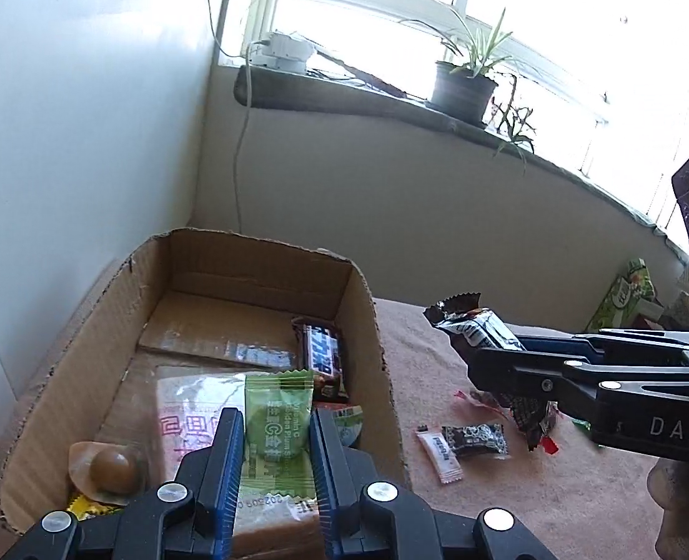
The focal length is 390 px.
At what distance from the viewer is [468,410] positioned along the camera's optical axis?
0.294m

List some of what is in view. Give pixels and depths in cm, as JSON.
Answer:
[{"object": "cardboard box", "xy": [371, 342], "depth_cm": 24.3}, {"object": "windowsill", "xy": [346, 99], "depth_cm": 67.1}, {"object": "white panel", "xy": [65, 92], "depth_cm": 18.5}, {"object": "paper disc", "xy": [110, 467], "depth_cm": 14.5}]

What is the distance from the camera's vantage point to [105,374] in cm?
19.2

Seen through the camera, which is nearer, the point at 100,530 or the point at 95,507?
the point at 100,530

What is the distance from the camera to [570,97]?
1411 millimetres

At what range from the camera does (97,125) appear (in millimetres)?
249

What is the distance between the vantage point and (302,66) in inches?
28.43

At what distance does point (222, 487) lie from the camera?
0.074 m

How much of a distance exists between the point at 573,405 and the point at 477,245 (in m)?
0.781

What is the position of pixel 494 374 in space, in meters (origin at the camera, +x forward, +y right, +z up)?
(0.149, 0.064, -0.037)

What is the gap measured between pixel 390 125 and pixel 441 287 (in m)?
0.387

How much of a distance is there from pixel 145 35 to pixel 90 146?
0.476ft

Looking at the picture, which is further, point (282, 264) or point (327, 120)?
point (327, 120)

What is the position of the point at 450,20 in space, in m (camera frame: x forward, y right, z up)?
(1.217, 0.459, 1.010)

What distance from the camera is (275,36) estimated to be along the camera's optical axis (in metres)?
0.616

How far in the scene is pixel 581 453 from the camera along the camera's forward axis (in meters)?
0.285

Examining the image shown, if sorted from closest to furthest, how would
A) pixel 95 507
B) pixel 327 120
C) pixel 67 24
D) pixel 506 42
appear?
pixel 95 507 → pixel 67 24 → pixel 327 120 → pixel 506 42

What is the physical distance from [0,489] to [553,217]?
3.344 feet
